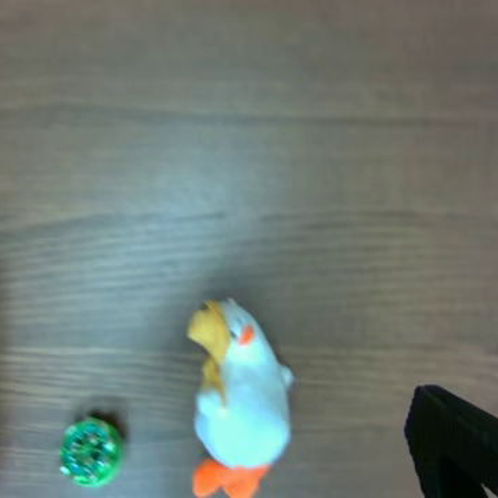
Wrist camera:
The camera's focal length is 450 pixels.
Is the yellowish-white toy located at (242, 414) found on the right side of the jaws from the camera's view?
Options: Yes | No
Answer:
Yes
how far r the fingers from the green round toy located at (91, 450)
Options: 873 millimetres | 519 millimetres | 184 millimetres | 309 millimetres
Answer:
309 millimetres
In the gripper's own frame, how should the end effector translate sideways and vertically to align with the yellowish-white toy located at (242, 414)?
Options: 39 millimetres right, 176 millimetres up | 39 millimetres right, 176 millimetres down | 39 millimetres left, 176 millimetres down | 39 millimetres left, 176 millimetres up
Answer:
39 millimetres right, 176 millimetres down
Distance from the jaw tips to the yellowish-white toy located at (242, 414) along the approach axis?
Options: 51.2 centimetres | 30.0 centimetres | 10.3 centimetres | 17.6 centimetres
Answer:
17.6 centimetres
